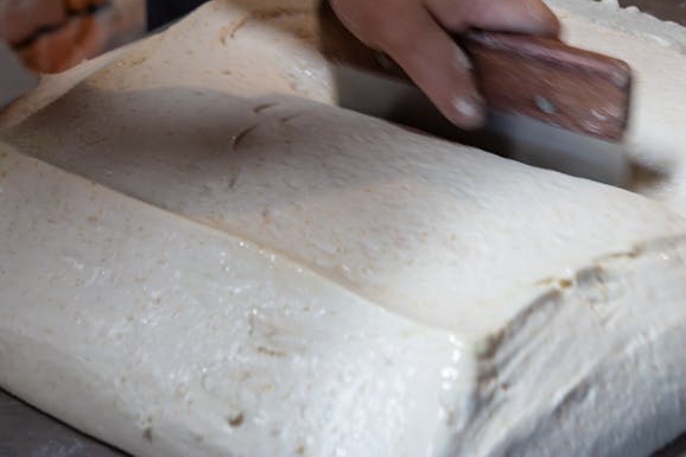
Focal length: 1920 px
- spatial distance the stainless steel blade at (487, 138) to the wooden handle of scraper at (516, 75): 7 centimetres
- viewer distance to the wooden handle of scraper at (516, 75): 93 centimetres
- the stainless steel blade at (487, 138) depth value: 100 centimetres
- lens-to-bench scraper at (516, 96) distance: 95 centimetres
